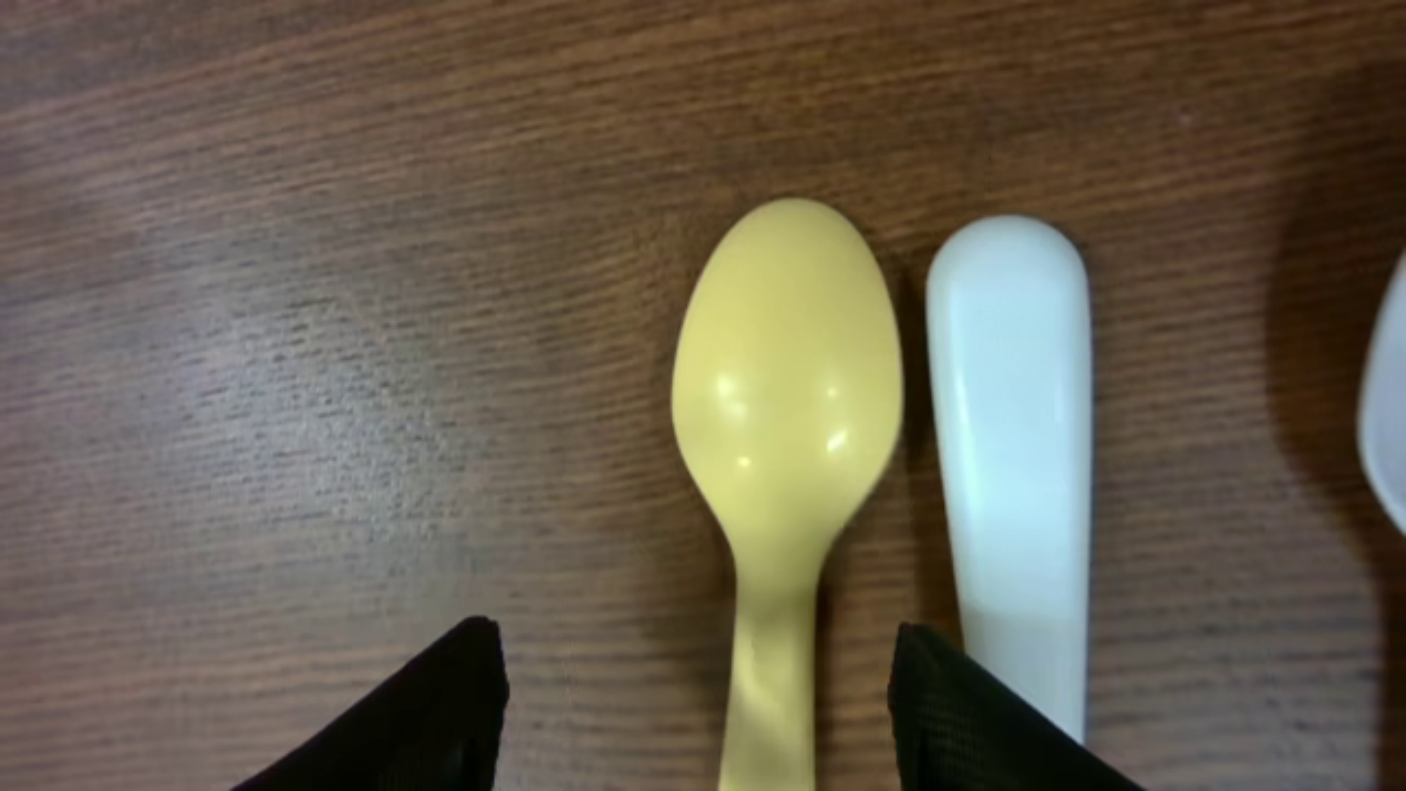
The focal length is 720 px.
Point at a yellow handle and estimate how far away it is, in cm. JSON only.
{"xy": [770, 743], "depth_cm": 10.8}
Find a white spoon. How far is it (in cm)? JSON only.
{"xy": [1007, 286], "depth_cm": 10.0}
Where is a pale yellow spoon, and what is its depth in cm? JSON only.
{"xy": [787, 374], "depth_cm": 10.3}
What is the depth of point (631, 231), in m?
0.118
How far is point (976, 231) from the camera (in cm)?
10.2
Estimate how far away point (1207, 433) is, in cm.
10.4
